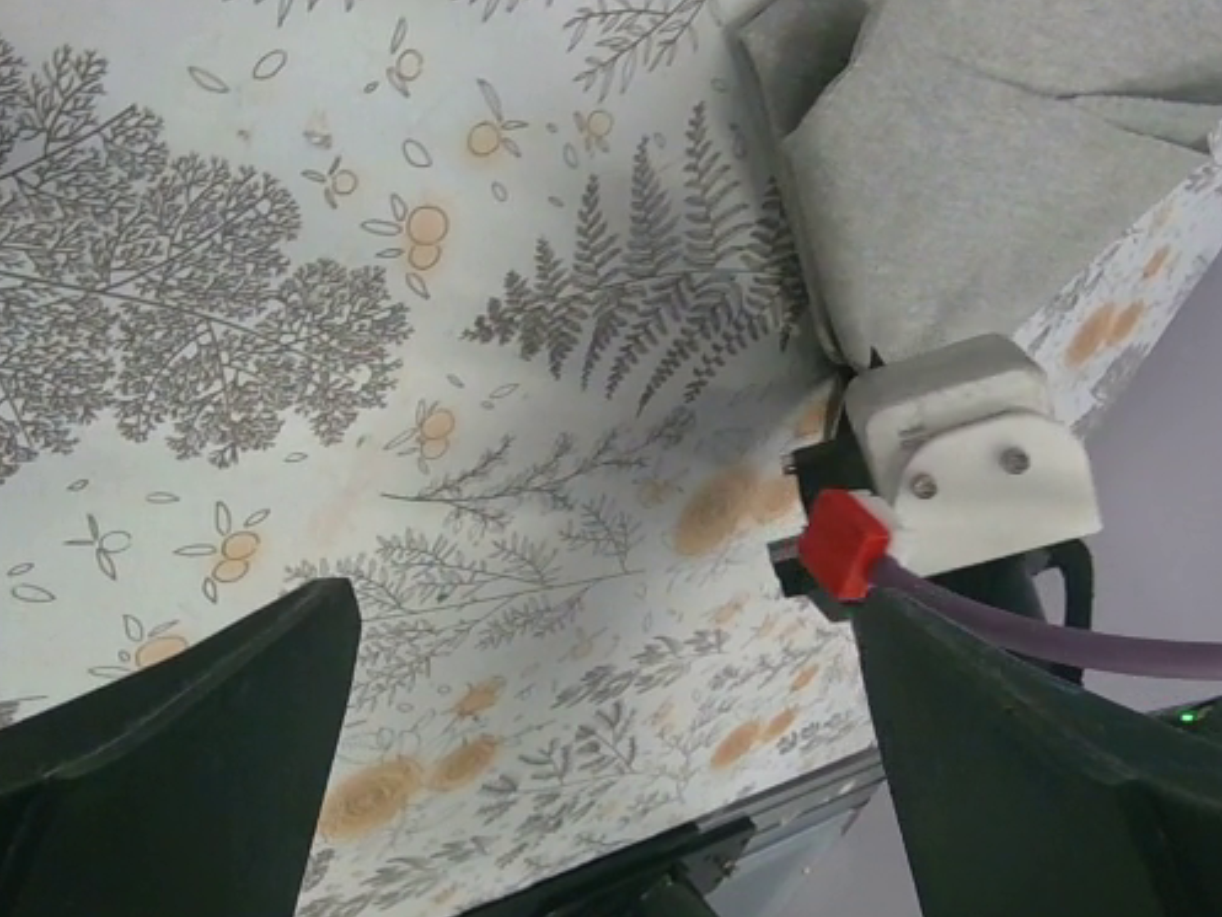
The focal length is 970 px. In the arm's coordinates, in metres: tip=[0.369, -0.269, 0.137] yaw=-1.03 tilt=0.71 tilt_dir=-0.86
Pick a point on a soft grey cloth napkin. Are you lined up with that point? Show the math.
Soft grey cloth napkin: pixel (1001, 72)
Spot straight below the gripper: (271, 292)
Error right in the picture: about 0.255 m
Error up in the picture: about -0.007 m (measured parallel to the ground, though from here the point appears above the landing spot)
Picture right, in the arm's axes = (cos(yaw), sin(yaw)) = (cos(-1.03), sin(-1.03)) = (0.515, -0.857)
Picture up, in the arm's axes = (-sin(yaw), cos(yaw)) = (0.857, 0.515)
Move = error right * picture right + error up * picture up = 0.255 * (0.515, -0.857) + (-0.007) * (0.857, 0.515) = (0.125, -0.222) m
Goal = tip + move = (0.369, -0.269) + (0.125, -0.222) = (0.494, -0.491) m
Distance to move = sqrt(0.125^2 + (-0.222)^2) = 0.255 m
Lined up (within 0.02 m)? 0.255 >= 0.02, so no
